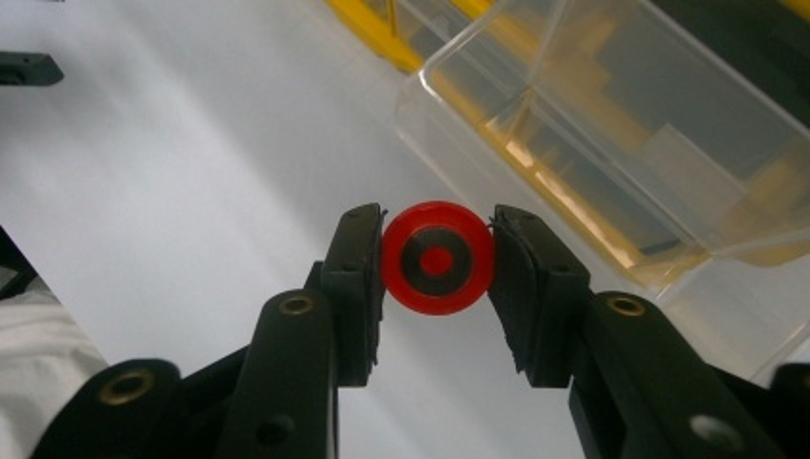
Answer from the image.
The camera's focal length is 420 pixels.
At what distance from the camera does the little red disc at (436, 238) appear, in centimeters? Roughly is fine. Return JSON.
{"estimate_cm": 9}

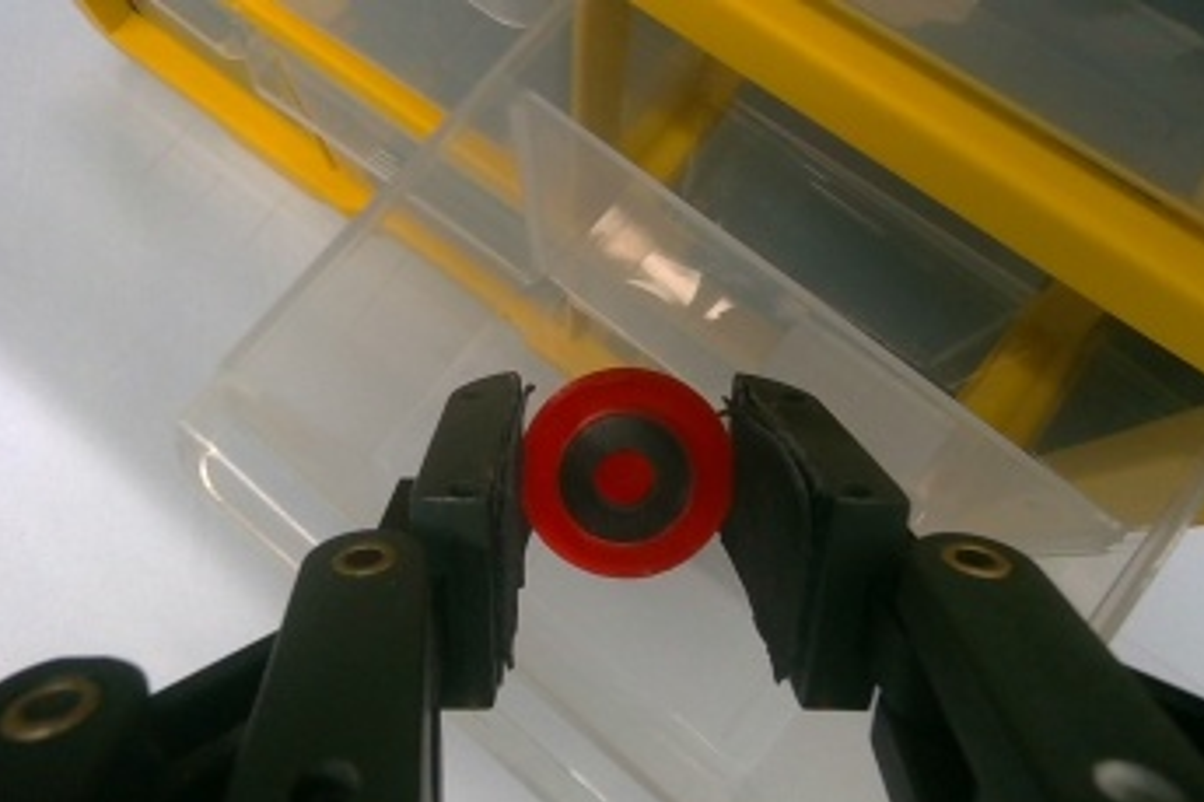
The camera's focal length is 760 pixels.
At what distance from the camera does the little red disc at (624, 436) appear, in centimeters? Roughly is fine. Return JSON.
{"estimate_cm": 9}

